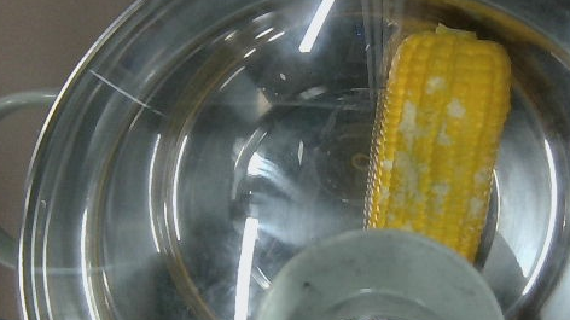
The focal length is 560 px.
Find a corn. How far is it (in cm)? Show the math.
Location: (445, 104)
Edge pixels: (377, 127), (495, 152)
Apparent size = sqrt((495 - 377)^2 + (152 - 127)^2) = 121 px
Real size: about 5.0 cm
Distance from the camera = focal length * real size / apparent size = 560 * 5.0 / 121 = 23.1 cm
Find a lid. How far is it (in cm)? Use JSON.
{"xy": [205, 140], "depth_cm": 26.8}
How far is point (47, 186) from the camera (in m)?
0.192
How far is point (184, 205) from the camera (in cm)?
27.3
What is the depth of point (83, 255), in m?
0.211
